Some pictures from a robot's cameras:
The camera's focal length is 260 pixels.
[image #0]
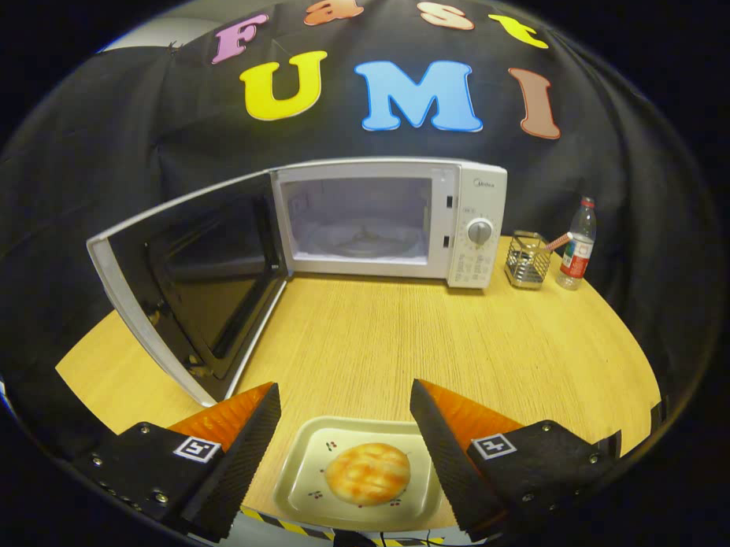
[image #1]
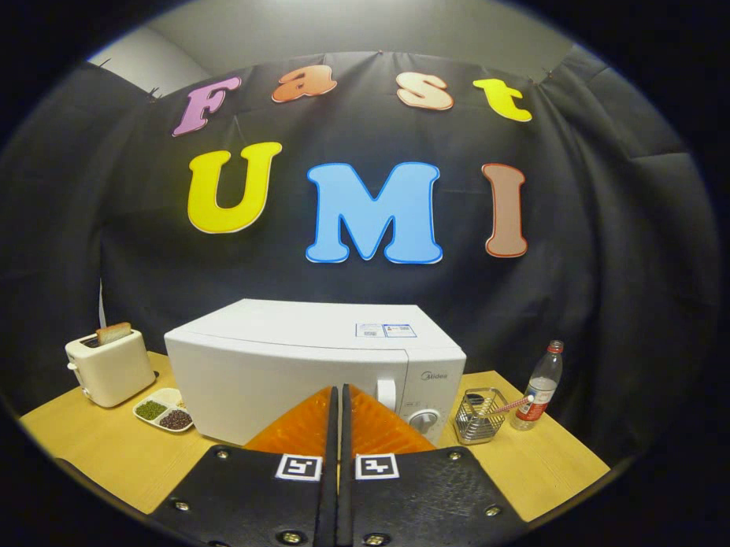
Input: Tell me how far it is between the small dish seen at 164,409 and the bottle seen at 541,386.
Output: 28.9 in
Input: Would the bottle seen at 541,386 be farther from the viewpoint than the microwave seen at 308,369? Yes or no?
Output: Yes
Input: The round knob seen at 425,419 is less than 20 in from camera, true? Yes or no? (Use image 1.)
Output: Yes
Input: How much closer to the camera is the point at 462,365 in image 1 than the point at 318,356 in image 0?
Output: 2.4 in
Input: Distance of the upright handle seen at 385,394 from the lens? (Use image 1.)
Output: 9.8 in
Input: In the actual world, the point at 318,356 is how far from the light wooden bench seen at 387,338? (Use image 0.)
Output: 3.9 in
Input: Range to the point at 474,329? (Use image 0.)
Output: 14.0 in
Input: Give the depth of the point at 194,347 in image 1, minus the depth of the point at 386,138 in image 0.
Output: -15.0 in
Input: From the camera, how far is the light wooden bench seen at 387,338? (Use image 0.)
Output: 13.8 in
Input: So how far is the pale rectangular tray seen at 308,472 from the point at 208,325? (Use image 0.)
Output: 7.9 in
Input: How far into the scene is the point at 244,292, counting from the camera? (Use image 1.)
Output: 25.4 in
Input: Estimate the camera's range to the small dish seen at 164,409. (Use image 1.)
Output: 13.4 in
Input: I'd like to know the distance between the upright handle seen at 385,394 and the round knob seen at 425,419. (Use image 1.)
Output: 3.1 in
